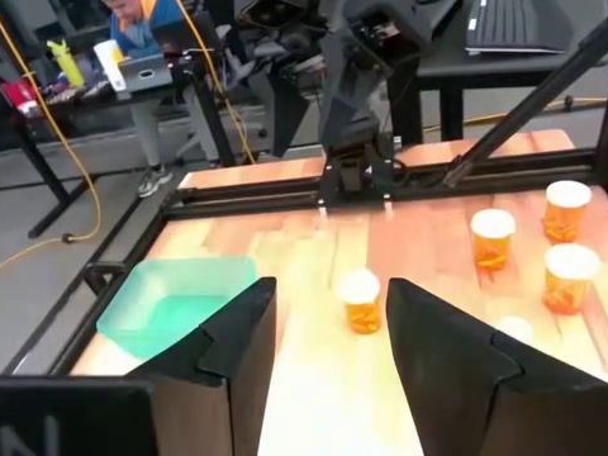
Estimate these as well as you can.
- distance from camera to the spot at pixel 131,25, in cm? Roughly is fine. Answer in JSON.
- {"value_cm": 227}
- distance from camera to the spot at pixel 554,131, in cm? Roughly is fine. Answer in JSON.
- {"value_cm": 74}
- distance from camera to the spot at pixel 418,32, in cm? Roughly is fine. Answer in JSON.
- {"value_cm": 30}
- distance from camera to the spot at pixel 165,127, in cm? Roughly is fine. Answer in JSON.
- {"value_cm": 352}
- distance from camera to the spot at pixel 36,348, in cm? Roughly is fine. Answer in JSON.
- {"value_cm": 190}
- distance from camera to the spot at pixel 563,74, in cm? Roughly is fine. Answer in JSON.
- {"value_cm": 53}
